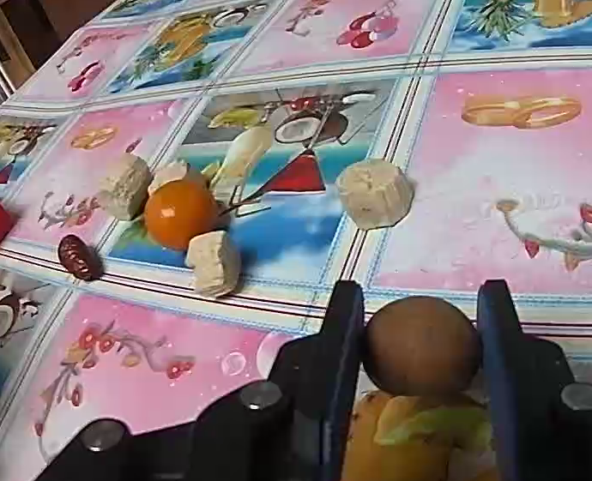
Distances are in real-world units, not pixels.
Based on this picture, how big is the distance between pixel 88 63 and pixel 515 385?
0.50 m

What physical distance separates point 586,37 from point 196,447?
10.21 inches

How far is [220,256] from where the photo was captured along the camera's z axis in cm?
19.5

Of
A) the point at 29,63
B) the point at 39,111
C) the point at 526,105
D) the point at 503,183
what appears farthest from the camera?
the point at 29,63

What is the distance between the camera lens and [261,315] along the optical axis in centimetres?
19.4

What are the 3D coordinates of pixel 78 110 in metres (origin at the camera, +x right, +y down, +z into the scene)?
(-0.186, -0.100, 0.406)

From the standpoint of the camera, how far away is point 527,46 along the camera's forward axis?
23.7cm

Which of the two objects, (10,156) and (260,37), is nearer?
(260,37)

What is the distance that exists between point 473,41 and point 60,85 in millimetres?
387

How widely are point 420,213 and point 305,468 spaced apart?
139 mm

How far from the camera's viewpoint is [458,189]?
0.20 metres

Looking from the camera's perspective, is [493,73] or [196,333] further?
[493,73]

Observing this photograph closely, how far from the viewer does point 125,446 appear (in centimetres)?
7.4

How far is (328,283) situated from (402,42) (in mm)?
163

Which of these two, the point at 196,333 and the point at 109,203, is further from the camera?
the point at 109,203

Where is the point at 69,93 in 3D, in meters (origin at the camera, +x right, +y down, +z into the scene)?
(-0.213, -0.124, 0.442)

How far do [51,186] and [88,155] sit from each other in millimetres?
34

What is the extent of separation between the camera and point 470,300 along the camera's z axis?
0.16m

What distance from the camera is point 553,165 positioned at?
0.18 metres

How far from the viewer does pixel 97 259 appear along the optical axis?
0.845 feet

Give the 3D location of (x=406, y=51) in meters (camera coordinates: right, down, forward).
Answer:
(0.059, -0.104, 0.274)

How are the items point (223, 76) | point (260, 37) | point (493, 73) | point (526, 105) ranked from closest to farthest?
point (526, 105)
point (493, 73)
point (223, 76)
point (260, 37)

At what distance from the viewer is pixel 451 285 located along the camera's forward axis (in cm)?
17.0
